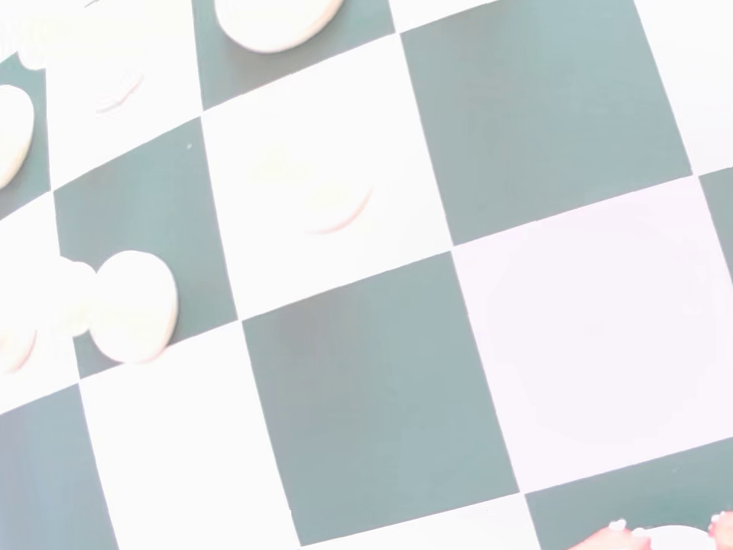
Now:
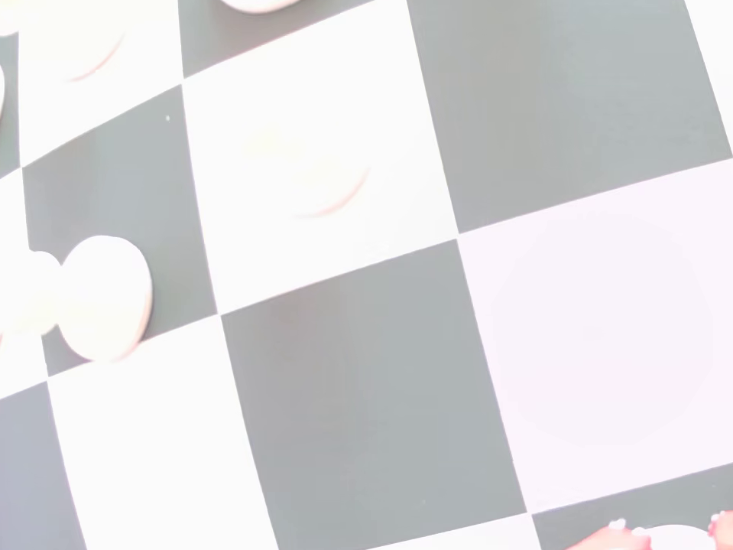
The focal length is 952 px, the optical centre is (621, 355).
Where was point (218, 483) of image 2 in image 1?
[238, 473]
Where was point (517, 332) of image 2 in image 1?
[506, 332]
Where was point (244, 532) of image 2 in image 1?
[260, 518]
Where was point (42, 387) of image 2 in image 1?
[74, 389]
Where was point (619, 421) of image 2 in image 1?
[597, 410]
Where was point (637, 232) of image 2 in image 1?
[611, 242]
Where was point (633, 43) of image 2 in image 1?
[605, 74]
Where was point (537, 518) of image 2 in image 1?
[529, 497]
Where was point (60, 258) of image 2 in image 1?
[93, 269]
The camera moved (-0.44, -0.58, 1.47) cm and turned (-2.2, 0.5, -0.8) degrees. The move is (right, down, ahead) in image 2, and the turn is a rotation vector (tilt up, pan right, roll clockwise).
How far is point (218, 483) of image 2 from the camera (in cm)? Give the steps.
Same point in image 1: (238, 473)
Lens distortion: too large to triangulate
Depth ≈ 12.5 cm
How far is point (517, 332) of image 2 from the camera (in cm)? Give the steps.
Same point in image 1: (506, 332)
Lens distortion: small
Without the rotation = (506, 332) rotated by (2.2, -0.5, 0.8) degrees = (498, 294)
Shift in y = 294 − 332 = -38 px
Pixels from centre = 294 − 355 = -61 px
Depth = (focal length × move down − pixels from centre × move ahead) / shift = (952 × (-0.58) − (-61) × 1.47) / (-38) = (-552.16 − (-89.67)) / (-38) = -462.49 / (-38) = 12.2 cm
